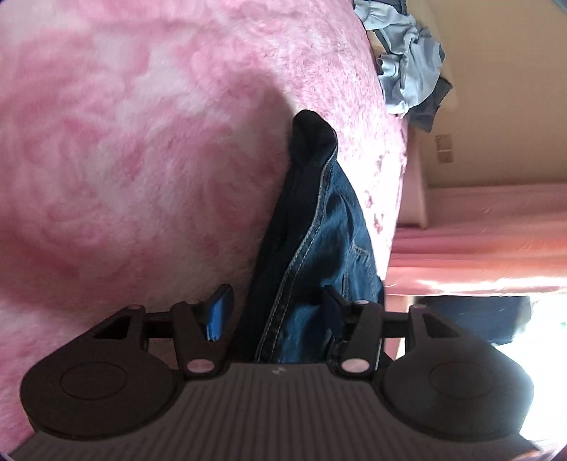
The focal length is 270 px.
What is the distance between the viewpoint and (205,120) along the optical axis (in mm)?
137

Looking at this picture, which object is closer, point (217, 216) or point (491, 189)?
point (217, 216)

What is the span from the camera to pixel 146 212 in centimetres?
10.9

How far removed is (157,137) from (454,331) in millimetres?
147

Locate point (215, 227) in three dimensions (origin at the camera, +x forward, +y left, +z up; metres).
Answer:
(0.144, 0.034, 0.002)

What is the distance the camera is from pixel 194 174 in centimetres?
13.2

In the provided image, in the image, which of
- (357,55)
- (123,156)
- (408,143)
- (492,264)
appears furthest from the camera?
(408,143)

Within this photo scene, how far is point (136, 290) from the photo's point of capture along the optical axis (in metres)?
0.10

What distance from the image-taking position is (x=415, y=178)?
0.96 metres

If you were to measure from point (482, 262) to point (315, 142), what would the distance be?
95.7 centimetres

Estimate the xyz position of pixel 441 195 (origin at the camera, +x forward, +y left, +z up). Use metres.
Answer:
(1.255, -0.893, 0.188)

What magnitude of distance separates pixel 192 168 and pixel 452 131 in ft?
4.88

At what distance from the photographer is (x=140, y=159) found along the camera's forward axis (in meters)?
0.11

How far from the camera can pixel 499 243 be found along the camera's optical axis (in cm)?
78.3

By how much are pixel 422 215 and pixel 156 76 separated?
116.2 centimetres

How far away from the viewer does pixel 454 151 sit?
121.2 cm

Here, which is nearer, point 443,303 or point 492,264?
point 492,264
